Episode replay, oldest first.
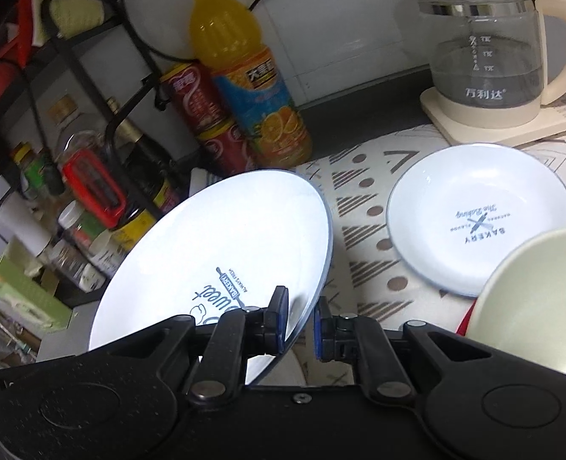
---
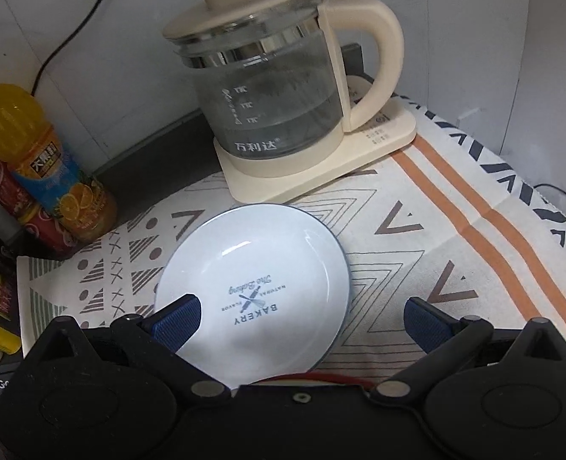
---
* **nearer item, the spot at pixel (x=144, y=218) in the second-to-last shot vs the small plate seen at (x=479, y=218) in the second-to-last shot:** small plate seen at (x=479, y=218) in the second-to-last shot
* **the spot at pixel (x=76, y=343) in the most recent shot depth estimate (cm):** 7.0
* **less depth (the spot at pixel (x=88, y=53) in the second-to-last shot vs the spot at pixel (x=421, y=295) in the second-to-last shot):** spot at pixel (x=421, y=295) in the second-to-last shot
